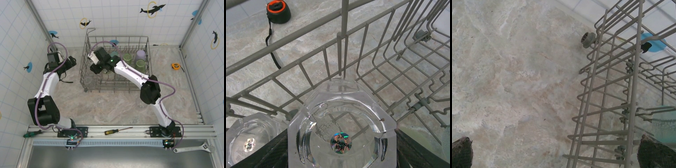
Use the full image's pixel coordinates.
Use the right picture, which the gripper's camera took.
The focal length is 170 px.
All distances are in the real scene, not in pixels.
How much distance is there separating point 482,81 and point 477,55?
0.045 meters

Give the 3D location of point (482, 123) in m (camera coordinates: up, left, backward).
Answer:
(-0.059, 0.119, -0.248)

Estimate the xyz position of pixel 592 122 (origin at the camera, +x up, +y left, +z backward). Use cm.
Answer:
(-7.6, -5.5, -34.5)

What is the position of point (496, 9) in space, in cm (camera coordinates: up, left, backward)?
(14.1, 12.6, -32.0)

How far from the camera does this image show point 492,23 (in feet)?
1.003

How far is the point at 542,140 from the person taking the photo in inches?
11.20

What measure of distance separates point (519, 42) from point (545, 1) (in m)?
0.132

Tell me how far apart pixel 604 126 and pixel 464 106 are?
26.0 cm

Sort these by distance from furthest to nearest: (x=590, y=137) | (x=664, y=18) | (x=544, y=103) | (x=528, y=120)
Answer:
(x=664, y=18) → (x=590, y=137) → (x=544, y=103) → (x=528, y=120)

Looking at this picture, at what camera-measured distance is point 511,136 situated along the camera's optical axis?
262 millimetres

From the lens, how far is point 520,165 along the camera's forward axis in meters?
0.256

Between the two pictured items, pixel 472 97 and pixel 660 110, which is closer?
pixel 472 97

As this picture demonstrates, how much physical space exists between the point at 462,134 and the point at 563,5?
1.167 ft

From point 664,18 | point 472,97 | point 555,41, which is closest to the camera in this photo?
point 472,97

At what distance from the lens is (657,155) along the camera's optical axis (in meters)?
0.080

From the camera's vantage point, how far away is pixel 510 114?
0.272 metres

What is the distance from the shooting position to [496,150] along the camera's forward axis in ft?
0.805

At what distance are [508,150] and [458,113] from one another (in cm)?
9.0

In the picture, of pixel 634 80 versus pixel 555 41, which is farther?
pixel 555 41

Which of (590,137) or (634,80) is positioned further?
(590,137)

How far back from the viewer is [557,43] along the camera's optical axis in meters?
0.364

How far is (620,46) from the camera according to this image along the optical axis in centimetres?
42.2

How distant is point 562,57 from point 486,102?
0.174 meters
